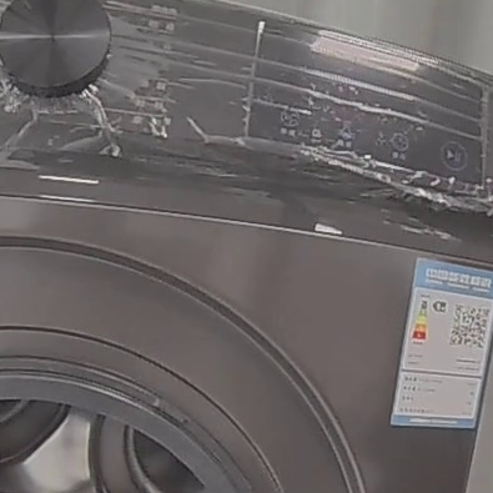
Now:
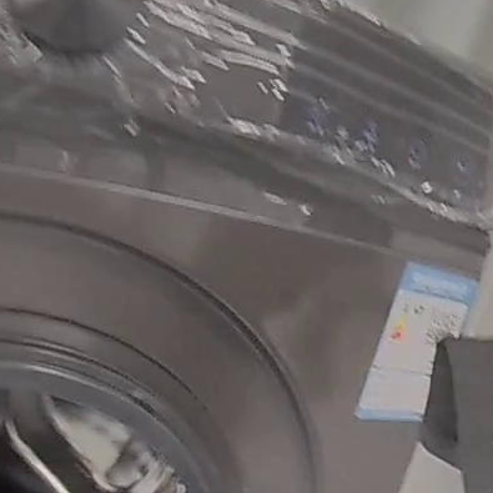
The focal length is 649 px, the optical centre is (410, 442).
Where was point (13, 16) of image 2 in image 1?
[4, 72]
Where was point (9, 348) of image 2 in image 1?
[38, 364]
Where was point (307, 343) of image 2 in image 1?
[329, 351]
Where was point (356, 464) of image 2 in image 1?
[399, 477]
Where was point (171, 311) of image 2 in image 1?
[184, 323]
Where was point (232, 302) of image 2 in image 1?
[240, 308]
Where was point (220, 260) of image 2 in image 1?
[221, 268]
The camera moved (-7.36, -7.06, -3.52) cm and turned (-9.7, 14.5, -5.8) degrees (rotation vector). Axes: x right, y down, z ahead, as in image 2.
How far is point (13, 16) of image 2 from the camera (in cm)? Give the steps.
Match in image 1: (4, 72)
Lens distortion: too large to triangulate
Estimated depth ≈ 20.3 cm
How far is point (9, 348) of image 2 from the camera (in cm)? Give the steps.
Match in image 1: (38, 364)
Lens distortion: too large to triangulate
Estimated depth ≈ 28.7 cm
